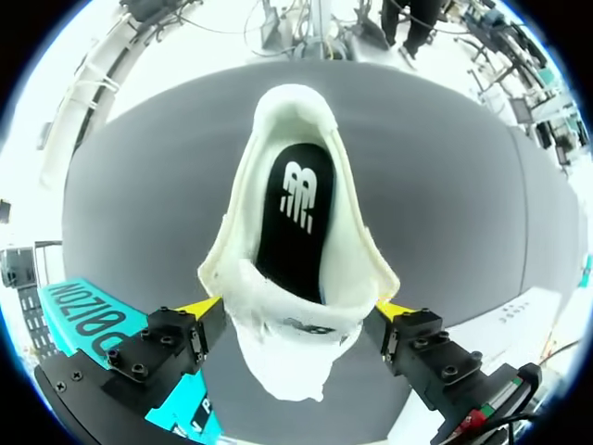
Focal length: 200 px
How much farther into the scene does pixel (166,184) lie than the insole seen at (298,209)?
62 millimeters.

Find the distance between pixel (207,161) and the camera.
217 millimeters.

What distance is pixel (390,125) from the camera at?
201 millimeters.

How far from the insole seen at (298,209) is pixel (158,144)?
249 millimeters.

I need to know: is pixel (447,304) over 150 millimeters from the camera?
Yep.

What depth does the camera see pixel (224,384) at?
211 millimeters.

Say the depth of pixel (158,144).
226 millimeters.

